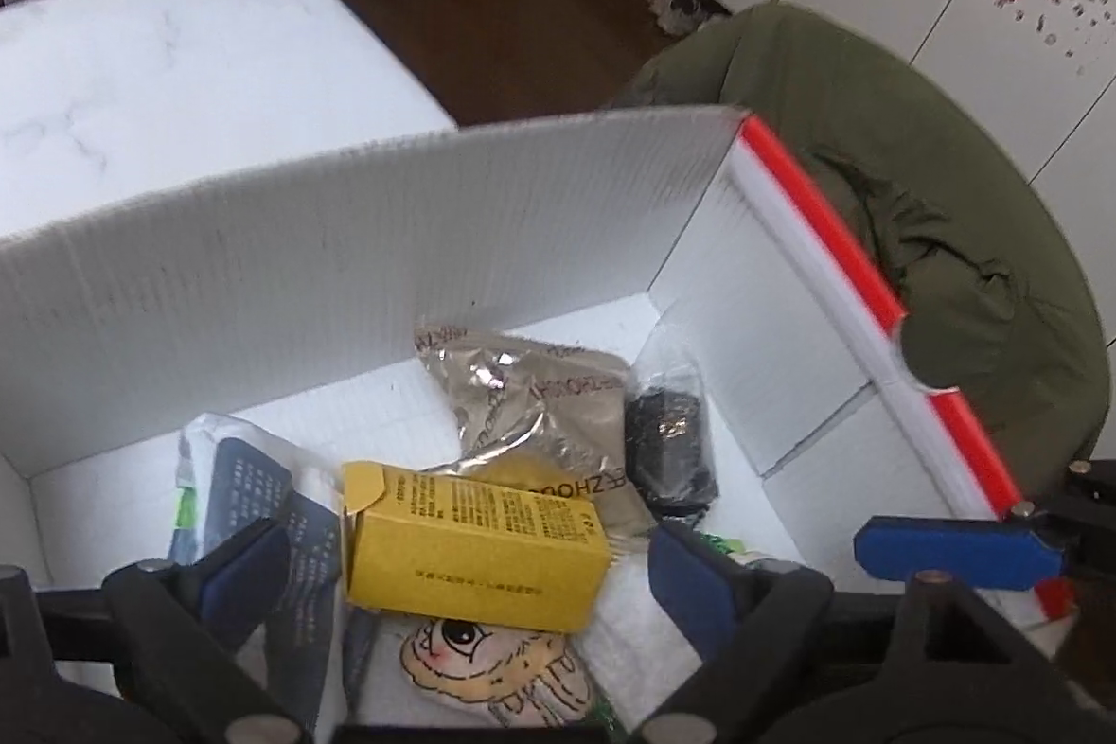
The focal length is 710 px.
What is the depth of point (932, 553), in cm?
14.3
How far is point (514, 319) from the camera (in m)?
0.287
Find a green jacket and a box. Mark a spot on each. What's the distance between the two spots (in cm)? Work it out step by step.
Green jacket: pixel (969, 248), depth ≈ 44.7 cm
Box: pixel (438, 547), depth ≈ 18.5 cm
Difference across the image ≈ 41.9 cm
Depth difference = 44.7 − 18.5 = 26.2 cm
Straight-line distance = √(difference across the image² + depth difference²) = √(41.9² + 26.2²) = 49.4 cm
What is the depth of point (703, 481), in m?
0.231
